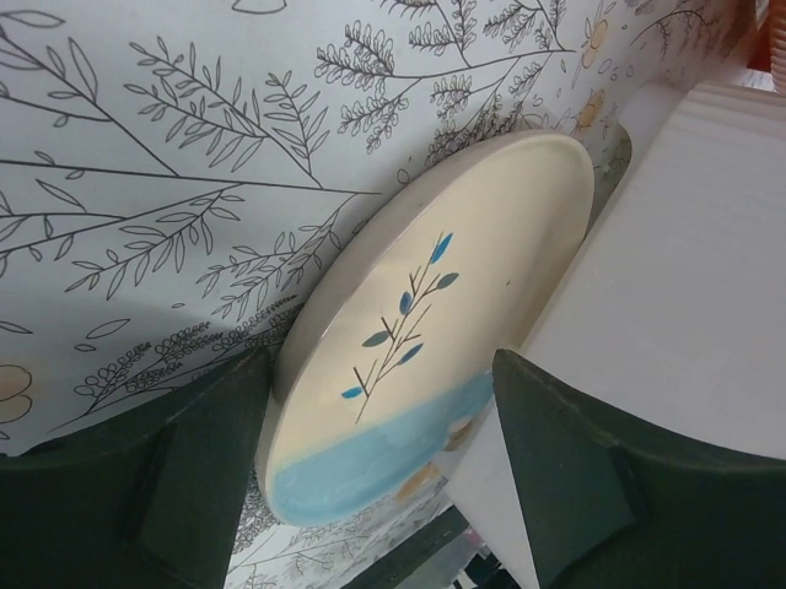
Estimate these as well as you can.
**Question:** Would the plate seen at (446, 279) remain out ahead of the end effector after it moves 30 millimeters forward? (Y/N)
**Answer:** Y

**Question:** Does aligning the hand with the plate seen at (446, 279) involve moving right? (Y/N)
**Answer:** Y

